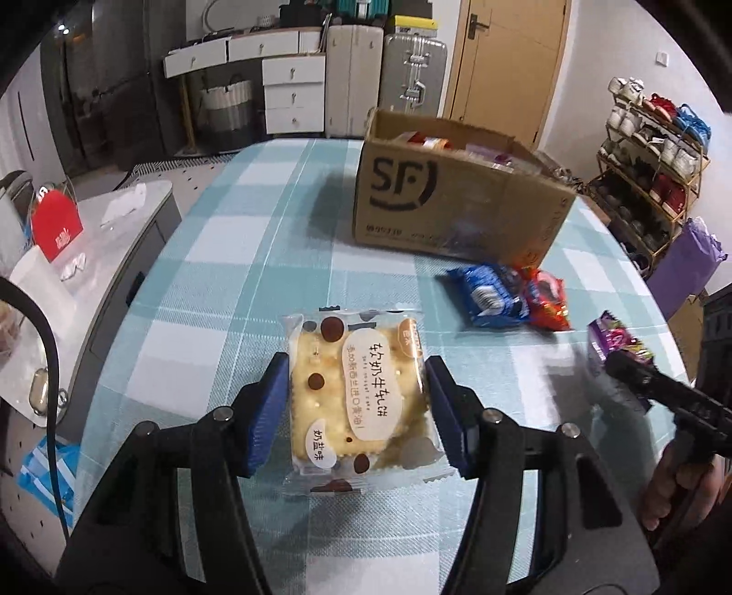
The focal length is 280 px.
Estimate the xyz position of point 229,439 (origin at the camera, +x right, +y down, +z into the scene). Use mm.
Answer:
(-37, 43, 67)

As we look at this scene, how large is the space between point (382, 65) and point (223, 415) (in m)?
1.708

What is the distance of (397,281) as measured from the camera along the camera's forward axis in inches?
9.79

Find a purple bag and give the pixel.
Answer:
(690,261)

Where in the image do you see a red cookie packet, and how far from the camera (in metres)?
[546, 300], 0.208 metres

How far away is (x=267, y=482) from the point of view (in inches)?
5.32

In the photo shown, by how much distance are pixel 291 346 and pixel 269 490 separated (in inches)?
3.83

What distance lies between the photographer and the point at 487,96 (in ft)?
5.731

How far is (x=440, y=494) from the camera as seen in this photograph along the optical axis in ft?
0.443

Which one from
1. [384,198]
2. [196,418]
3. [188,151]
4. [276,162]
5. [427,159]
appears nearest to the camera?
[196,418]

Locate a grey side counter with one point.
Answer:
[114,256]

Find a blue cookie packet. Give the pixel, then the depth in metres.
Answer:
(487, 298), 0.207 metres

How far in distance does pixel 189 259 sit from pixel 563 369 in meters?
0.374

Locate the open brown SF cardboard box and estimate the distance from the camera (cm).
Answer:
(452, 201), 22.2 cm

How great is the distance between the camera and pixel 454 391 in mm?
91

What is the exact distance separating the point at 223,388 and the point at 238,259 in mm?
130

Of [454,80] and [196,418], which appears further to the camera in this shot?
[454,80]

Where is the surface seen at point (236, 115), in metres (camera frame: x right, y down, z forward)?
(-0.749, -1.057, 1.374)

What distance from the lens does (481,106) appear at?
181.8cm

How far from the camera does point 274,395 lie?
96mm

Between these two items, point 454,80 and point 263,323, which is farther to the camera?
point 454,80

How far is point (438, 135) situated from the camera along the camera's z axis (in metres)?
0.311

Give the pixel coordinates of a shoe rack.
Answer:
(649, 182)
